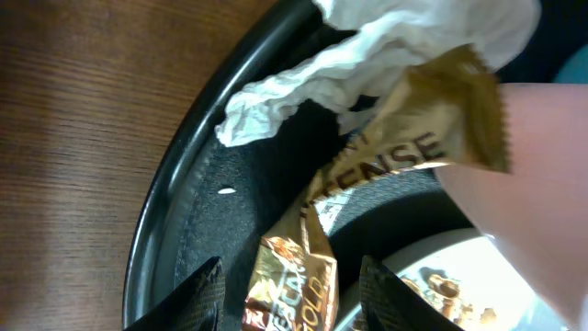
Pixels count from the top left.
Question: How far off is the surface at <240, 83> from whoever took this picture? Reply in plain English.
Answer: 3.6 inches.

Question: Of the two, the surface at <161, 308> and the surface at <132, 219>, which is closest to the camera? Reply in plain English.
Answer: The surface at <161, 308> is closer to the camera.

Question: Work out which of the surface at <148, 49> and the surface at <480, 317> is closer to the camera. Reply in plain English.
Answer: The surface at <148, 49>, I think.

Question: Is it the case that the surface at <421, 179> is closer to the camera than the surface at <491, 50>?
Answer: No

